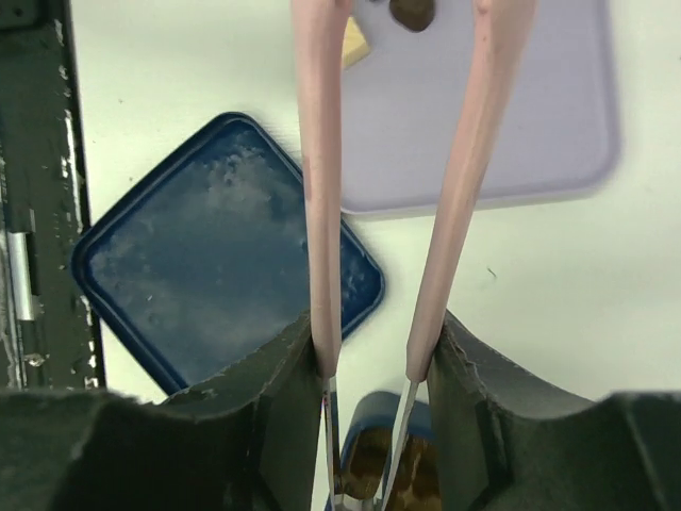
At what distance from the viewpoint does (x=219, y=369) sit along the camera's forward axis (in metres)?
0.363

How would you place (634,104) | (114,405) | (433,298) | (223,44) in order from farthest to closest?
(223,44) → (634,104) → (433,298) → (114,405)

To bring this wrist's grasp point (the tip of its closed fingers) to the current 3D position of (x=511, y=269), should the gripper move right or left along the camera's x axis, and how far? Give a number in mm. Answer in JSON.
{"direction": "right", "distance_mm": 116}

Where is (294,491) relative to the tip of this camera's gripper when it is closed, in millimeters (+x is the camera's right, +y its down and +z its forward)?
(-20, 28, -59)

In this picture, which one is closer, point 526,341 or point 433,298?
point 433,298

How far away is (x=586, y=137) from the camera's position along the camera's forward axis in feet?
1.052

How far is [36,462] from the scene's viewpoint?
3.3 cm

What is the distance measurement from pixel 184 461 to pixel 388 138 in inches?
12.45

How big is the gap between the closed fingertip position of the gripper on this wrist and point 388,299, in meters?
0.199

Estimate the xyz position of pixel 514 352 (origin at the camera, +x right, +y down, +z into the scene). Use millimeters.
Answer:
(131, 73, 334)

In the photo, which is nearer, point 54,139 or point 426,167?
point 426,167

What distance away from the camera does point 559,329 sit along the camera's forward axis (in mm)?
329

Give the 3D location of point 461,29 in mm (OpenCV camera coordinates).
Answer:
(89, -167, 331)

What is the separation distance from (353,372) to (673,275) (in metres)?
0.248

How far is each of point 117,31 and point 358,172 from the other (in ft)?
0.713

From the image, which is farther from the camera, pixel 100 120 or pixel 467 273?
pixel 100 120

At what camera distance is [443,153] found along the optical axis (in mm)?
336

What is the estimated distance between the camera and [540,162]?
1.070ft

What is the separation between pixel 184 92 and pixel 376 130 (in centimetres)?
15.1

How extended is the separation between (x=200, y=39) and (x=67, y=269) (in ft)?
0.678

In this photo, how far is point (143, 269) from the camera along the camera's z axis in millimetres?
368

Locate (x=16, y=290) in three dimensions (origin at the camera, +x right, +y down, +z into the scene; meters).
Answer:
(-0.254, 0.027, 0.382)

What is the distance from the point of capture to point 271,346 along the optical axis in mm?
105

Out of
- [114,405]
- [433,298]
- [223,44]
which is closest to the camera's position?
[114,405]

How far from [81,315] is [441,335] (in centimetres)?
35.1

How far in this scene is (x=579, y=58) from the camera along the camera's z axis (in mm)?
320

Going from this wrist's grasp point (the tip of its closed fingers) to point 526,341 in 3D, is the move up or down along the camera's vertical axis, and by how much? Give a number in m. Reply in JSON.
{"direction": "down", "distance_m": 0.047}
